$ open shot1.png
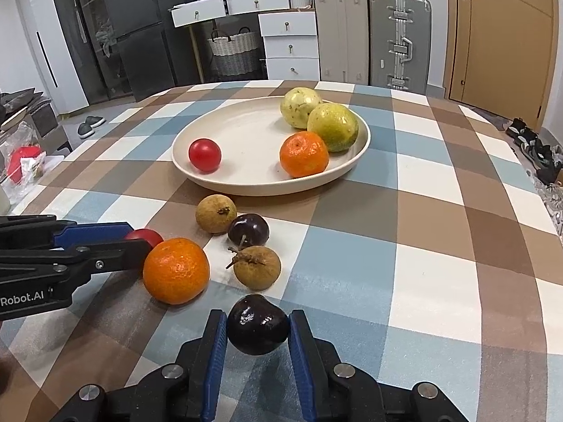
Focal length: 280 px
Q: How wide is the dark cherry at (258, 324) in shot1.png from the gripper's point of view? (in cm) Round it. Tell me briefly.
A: I'd estimate 3 cm.
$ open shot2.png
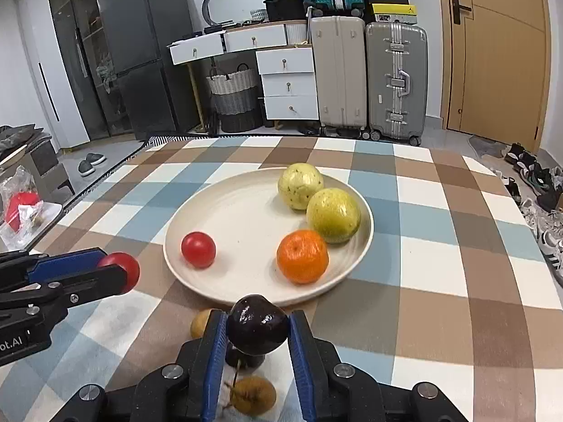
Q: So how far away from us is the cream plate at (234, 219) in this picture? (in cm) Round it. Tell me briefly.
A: About 33 cm from the camera.
